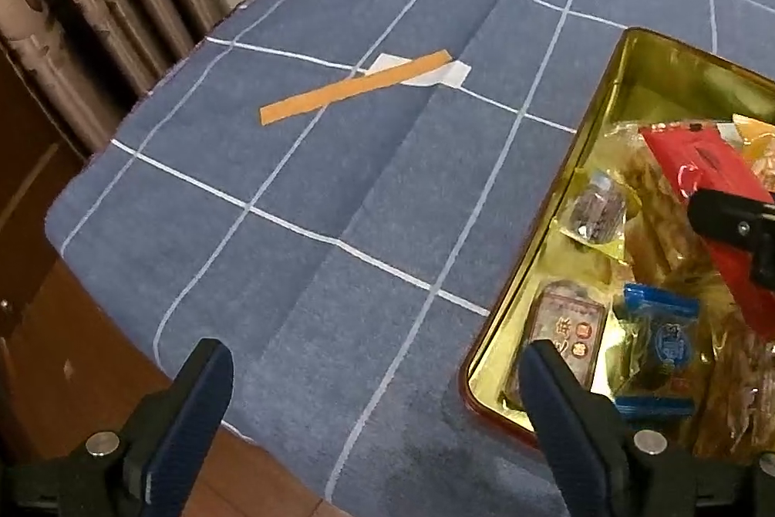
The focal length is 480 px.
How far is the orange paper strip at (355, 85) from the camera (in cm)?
33.3
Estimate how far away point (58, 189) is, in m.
0.94
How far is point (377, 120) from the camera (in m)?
0.30
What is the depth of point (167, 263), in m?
0.27
